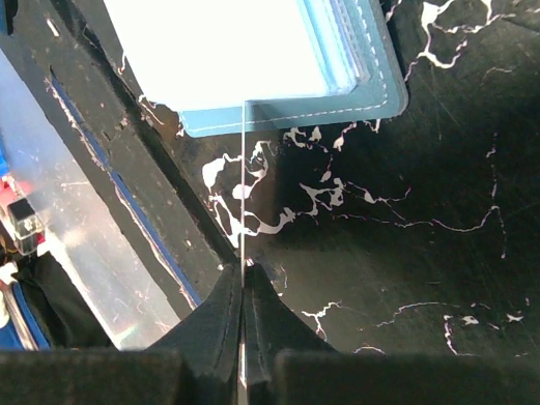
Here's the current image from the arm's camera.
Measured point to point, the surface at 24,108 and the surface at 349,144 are 35.9 cm apart.
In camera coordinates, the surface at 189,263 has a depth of 27.9 cm.
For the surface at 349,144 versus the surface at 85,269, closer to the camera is the surface at 349,144.
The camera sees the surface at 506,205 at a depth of 10.4 cm.
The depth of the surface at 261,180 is 17.1 cm.
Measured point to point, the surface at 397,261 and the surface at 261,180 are 5.9 cm apart.
